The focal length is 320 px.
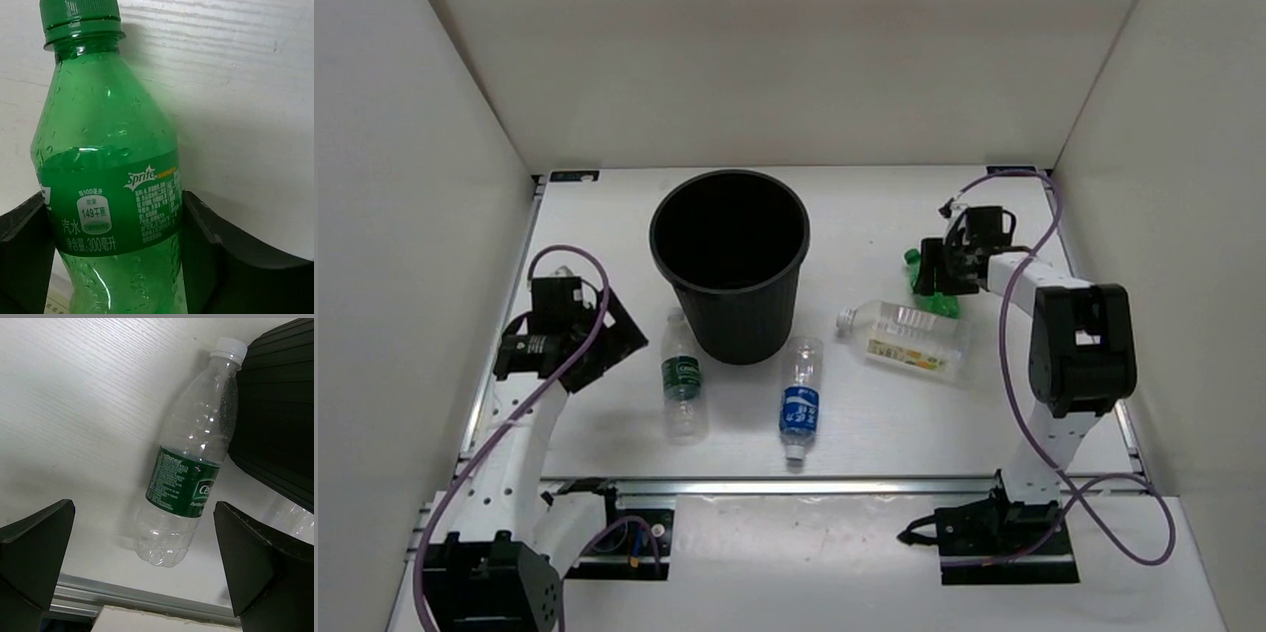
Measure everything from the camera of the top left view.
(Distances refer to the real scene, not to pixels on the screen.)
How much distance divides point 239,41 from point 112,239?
104 millimetres

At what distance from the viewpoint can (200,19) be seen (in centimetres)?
14.6

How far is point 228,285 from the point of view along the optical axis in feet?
0.23

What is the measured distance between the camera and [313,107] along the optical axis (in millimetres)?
149

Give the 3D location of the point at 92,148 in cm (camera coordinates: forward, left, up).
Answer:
(10.2, 2.1, 0.3)

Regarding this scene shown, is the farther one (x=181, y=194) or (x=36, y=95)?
(x=36, y=95)

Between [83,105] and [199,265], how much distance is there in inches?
2.53

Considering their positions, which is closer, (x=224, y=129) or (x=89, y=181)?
(x=89, y=181)

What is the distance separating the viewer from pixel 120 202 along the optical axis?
10.5 cm

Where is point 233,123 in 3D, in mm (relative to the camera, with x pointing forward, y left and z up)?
(155, -36, 16)

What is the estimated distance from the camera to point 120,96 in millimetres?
109

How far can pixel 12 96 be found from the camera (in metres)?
0.17

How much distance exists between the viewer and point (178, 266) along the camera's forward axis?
12.5 centimetres

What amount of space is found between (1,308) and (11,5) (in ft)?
0.47

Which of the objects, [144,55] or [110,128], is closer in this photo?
[110,128]

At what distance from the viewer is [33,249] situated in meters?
0.10

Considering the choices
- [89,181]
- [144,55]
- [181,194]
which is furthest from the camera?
[144,55]

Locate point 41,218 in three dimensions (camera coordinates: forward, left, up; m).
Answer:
(0.112, 0.042, -0.023)

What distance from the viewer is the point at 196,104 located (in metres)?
0.15

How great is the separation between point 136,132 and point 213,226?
39 mm

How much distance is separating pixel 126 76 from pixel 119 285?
0.252 feet

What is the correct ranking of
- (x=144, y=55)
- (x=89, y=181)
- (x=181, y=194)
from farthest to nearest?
(x=144, y=55), (x=181, y=194), (x=89, y=181)

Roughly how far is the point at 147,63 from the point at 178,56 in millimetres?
15
